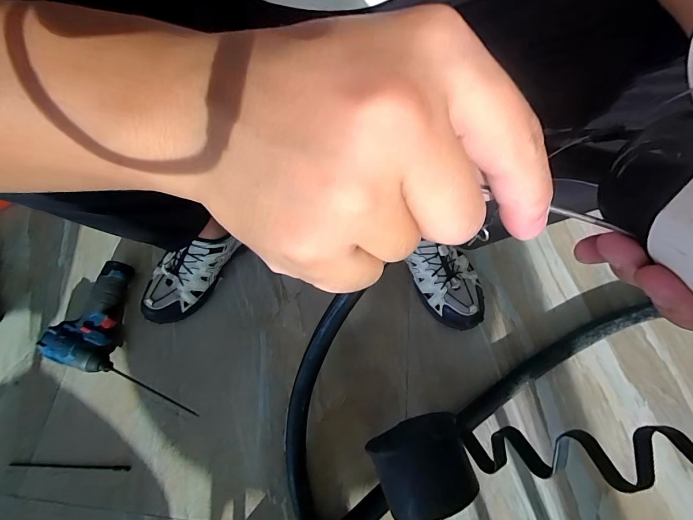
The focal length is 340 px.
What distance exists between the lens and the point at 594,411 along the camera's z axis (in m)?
0.574

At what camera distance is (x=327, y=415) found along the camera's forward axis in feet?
1.871

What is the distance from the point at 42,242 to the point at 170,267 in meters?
0.347

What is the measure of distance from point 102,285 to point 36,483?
0.322m

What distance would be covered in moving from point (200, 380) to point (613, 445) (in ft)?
2.250

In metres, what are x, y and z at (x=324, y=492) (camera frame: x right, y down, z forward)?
(-0.034, 0.354, 0.522)

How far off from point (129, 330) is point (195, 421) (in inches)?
8.55

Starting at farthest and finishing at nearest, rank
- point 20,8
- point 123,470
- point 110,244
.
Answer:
point 110,244 > point 123,470 > point 20,8

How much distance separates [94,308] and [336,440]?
482 mm

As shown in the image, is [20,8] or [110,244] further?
[110,244]

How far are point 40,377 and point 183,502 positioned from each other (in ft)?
1.153

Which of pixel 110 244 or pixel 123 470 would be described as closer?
pixel 123 470

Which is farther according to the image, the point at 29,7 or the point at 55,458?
the point at 55,458

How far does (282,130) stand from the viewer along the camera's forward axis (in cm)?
8.9

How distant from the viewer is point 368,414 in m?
0.566

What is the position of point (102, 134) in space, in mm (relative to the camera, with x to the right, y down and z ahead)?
(-75, -39, 102)

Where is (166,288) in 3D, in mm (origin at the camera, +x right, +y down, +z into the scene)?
(-316, 49, 592)

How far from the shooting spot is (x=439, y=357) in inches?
23.59

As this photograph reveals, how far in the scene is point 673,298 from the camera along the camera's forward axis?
0.439 ft

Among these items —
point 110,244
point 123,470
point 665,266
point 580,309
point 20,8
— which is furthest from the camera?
point 110,244

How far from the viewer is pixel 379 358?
59.8cm

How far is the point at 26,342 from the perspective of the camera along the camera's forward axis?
63.1cm

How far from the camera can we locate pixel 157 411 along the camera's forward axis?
22.78 inches
